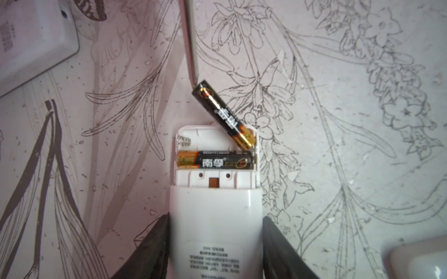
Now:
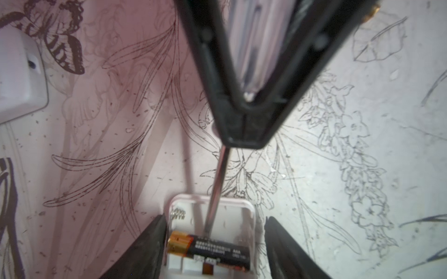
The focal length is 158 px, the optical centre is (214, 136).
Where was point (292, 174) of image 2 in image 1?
[312, 83]
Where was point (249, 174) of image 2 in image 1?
[265, 88]
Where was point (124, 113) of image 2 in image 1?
[143, 48]
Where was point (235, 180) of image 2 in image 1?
[250, 96]
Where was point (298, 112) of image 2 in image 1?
[315, 20]
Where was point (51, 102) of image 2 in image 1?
[81, 48]
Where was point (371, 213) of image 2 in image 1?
[408, 113]
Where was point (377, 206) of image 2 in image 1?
[415, 106]
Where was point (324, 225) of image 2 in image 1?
[351, 131]
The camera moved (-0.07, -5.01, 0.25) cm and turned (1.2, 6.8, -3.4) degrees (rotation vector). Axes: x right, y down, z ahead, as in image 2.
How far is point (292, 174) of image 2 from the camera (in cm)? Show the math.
In image 1: (312, 83)
Lens distortion: small
Corrected for the turn = (312, 83) rotated by (-1.2, -6.8, 3.4) degrees = (290, 95)
Parallax in y = 95 − 174 = -79 px
Pixels from centre = 95 − 136 = -41 px
Depth = (focal length × move down − pixels from centre × move ahead) / parallax = (158 × (-5.01) − (-41) × 0.25) / (-79) = (-791.58 − (-10.25)) / (-79) = -781.33 / (-79) = 9.9 cm
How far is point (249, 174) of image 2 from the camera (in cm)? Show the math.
In image 1: (265, 88)
Lens distortion: small
Corrected for the turn = (265, 88) rotated by (-1.2, -6.8, 3.4) degrees = (247, 95)
Parallax in y = 95 − 174 = -79 px
Pixels from centre = 95 − 136 = -41 px
Depth = (focal length × move down − pixels from centre × move ahead) / parallax = (158 × (-5.01) − (-41) × 0.25) / (-79) = (-791.58 − (-10.25)) / (-79) = -781.33 / (-79) = 9.9 cm
